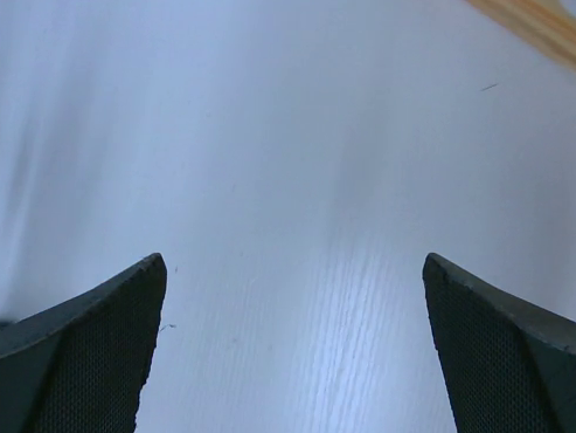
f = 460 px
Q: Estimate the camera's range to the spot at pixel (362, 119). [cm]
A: Around 32.9 centimetres
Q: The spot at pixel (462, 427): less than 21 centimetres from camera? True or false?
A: True
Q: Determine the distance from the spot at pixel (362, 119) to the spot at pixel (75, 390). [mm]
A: Around 276 millimetres
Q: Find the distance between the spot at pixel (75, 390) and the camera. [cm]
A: Around 9.2 centimetres
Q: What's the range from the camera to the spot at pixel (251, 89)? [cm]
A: Around 38.1 centimetres
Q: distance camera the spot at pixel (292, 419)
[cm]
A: Around 32.2 centimetres
